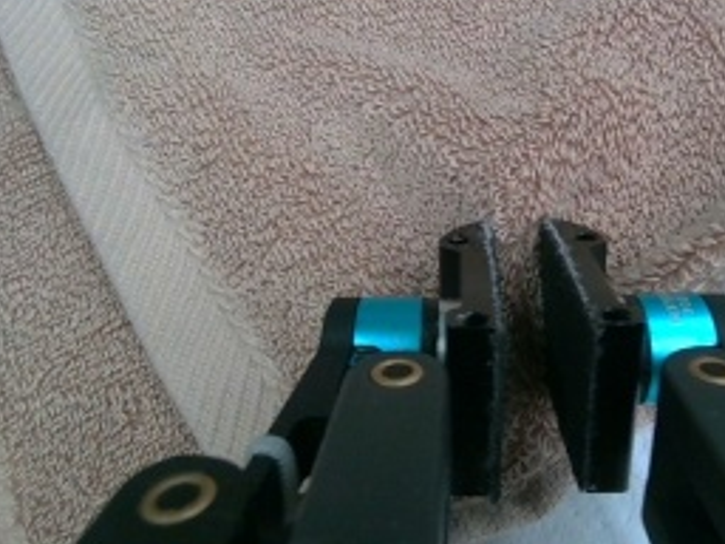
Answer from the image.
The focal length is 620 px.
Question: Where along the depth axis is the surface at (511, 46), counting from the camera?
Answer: 5.0 inches

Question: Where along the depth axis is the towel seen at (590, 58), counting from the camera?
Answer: 4.7 inches

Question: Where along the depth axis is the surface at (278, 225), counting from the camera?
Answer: 5.0 inches

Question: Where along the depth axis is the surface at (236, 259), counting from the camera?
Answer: 4.9 inches

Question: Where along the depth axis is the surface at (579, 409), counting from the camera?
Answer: 3.1 inches

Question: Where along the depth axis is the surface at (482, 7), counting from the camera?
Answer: 5.3 inches

